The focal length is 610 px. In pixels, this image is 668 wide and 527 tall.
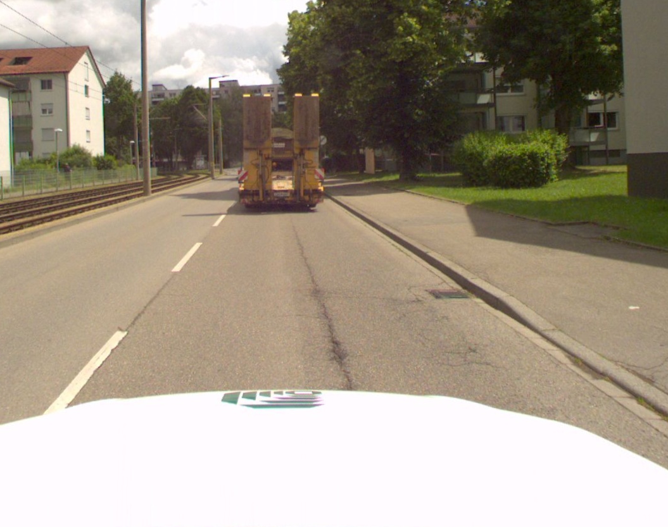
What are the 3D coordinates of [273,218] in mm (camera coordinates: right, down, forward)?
(-1682, -1182, 16171)

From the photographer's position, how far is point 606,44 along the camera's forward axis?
95.0 ft

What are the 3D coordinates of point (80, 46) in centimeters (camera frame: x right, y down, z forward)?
(-3048, -2538, 6761)

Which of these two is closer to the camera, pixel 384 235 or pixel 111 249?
pixel 111 249

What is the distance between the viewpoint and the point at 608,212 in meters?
12.5

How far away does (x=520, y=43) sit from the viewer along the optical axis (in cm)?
2896

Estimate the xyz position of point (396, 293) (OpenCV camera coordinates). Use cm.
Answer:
(66, 30, 733)

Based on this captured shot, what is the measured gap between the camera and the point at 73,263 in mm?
9126

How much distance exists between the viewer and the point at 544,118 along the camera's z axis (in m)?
42.6

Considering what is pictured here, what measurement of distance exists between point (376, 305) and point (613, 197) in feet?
41.9

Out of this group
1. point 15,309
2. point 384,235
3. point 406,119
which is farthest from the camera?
point 406,119

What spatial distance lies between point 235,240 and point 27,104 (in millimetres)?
61448

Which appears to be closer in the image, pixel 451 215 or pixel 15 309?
pixel 15 309

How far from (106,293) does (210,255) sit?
9.32 feet

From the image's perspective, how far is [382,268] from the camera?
8856 mm

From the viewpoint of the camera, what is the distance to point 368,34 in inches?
1124

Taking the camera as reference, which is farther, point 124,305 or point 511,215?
point 511,215

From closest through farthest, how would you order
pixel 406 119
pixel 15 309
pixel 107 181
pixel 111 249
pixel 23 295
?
pixel 15 309
pixel 23 295
pixel 111 249
pixel 406 119
pixel 107 181

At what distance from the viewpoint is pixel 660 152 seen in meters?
17.1

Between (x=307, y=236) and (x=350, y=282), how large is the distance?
456 centimetres

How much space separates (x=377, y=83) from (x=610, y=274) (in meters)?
21.3

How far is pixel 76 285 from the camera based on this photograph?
7.52 m

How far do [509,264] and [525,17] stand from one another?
24729mm
